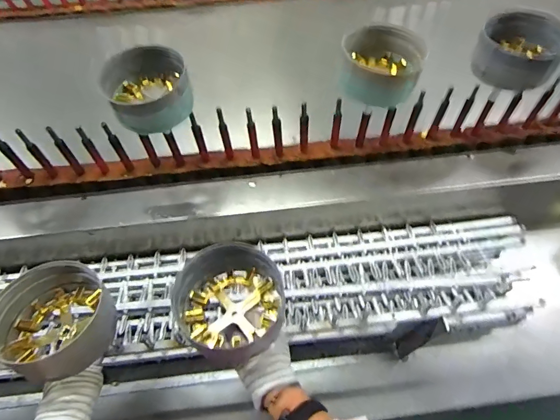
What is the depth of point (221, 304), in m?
0.460
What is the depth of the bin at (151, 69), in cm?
60.3
